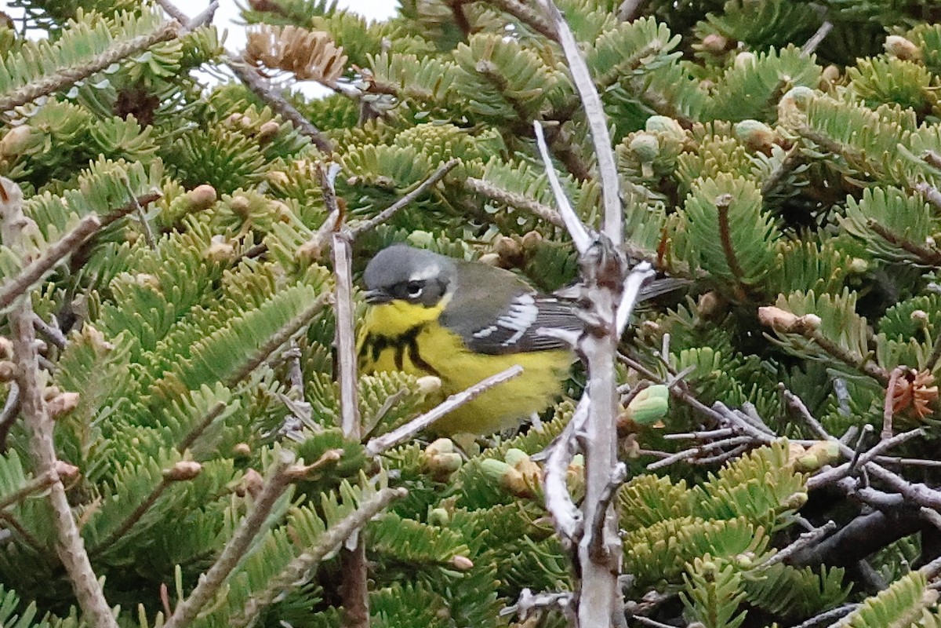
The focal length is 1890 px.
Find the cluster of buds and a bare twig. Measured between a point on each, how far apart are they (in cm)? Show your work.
Cluster of buds: at (514, 473), depth ≈ 68.1 cm
Bare twig: at (437, 411), depth ≈ 65.6 cm
Difference in the image plane ≈ 3.6 cm
Depth difference = 68.1 − 65.6 = 2.5 cm
Total distance = √(difference in the image plane² + depth difference²) = √(3.6² + 2.5²) = 4.4 cm
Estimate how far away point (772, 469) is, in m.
0.679
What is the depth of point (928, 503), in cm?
68.6
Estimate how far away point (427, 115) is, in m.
0.915
